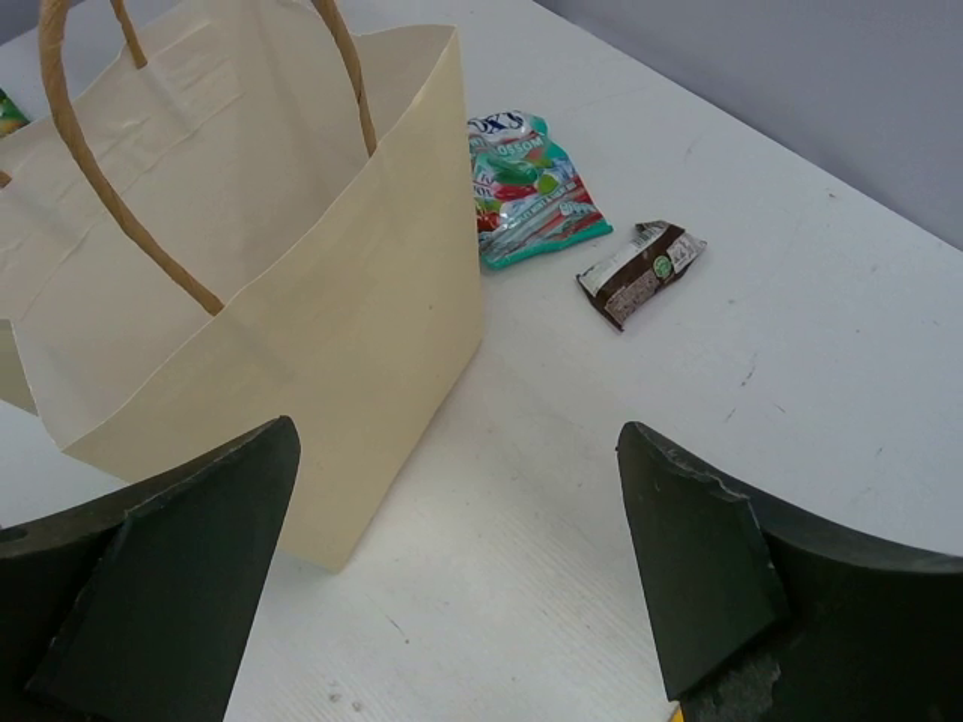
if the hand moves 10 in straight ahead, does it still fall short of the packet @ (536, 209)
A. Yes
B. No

A

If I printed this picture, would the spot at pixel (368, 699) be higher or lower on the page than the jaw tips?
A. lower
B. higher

A

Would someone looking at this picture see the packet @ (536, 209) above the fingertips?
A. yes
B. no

A

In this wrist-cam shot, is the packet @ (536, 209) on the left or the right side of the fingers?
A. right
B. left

A

